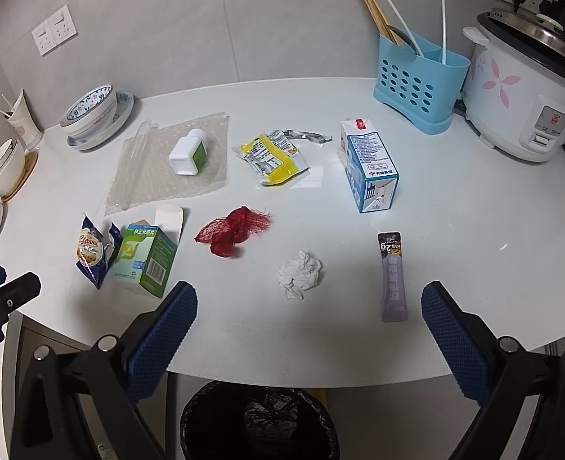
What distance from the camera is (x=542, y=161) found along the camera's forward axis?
31.7 centimetres

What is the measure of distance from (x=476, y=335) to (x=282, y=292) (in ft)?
0.79

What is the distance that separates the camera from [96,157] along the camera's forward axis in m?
0.48

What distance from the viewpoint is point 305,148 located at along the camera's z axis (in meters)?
0.41

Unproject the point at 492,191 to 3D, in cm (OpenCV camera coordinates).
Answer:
(31.2, -5.3, 32.6)

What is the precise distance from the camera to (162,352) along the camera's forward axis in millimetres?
80

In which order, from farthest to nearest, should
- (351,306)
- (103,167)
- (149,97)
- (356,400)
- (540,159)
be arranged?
1. (356,400)
2. (149,97)
3. (103,167)
4. (540,159)
5. (351,306)

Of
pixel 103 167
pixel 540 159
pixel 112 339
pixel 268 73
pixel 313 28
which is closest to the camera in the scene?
pixel 112 339

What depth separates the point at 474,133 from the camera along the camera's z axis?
0.39 meters

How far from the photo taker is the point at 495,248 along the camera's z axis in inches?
11.09

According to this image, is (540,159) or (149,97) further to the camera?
(149,97)

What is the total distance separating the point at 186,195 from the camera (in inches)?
15.21

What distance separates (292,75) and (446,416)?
1.27 m

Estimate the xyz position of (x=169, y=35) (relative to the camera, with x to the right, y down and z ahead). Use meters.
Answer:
(-0.249, -0.391, 0.438)

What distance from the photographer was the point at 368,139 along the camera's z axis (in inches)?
12.41

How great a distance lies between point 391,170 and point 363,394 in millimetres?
951

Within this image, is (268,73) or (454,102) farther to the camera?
(268,73)

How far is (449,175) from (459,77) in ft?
0.51

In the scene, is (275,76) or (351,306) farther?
(275,76)

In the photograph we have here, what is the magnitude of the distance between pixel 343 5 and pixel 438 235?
428 millimetres

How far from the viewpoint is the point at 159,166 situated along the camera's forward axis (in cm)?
42.2

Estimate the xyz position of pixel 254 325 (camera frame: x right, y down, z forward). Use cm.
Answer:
(-3.1, 10.1, 28.2)

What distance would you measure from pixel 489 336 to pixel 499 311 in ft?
0.88
